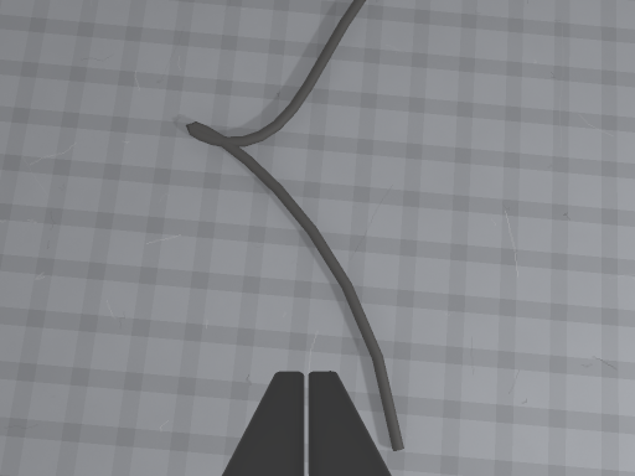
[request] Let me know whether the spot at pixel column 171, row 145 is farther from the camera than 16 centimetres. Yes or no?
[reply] Yes.
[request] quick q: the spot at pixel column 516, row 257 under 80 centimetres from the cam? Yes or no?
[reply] Yes.
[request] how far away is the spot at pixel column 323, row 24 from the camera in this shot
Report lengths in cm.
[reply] 34.7
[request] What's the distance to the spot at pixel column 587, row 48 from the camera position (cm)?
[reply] 34.8
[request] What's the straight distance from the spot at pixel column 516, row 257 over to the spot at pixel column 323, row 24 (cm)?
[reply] 17.9
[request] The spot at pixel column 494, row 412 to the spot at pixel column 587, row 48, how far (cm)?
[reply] 22.3
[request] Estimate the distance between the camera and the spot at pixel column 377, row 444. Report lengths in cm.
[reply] 30.5
